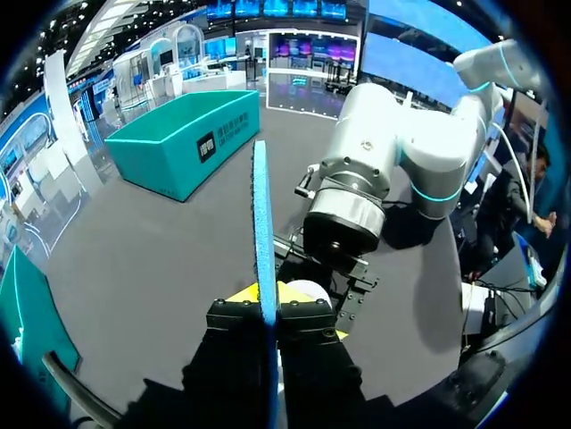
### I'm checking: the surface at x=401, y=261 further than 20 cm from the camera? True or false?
true

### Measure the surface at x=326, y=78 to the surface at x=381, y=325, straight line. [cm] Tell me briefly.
Approximately 579.3 cm.

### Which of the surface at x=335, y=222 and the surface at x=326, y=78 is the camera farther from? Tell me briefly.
Farther: the surface at x=326, y=78

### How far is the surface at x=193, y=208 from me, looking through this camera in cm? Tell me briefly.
It's 34.6 cm away.

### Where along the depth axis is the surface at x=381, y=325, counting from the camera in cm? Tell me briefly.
Close to 20.6 cm.

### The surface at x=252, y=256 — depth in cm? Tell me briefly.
I'd say 28.4 cm.

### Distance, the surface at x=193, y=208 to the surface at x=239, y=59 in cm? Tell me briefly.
approx 618.7 cm

